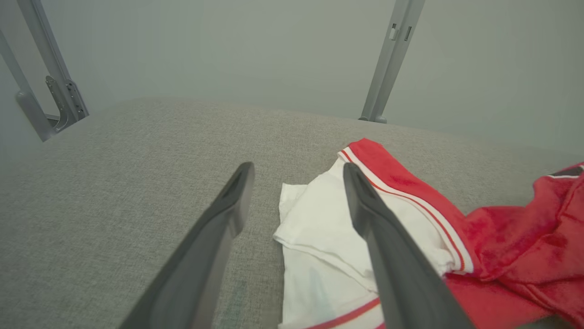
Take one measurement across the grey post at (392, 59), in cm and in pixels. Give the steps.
Actual size ≈ 6.9 cm
Endpoints: (379, 55), (402, 62)
Apparent size = √((402 − 379)² + (62 − 55)²) = 24 px
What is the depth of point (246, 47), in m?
0.61
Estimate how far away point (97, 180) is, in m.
0.22
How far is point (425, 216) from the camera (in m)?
0.18
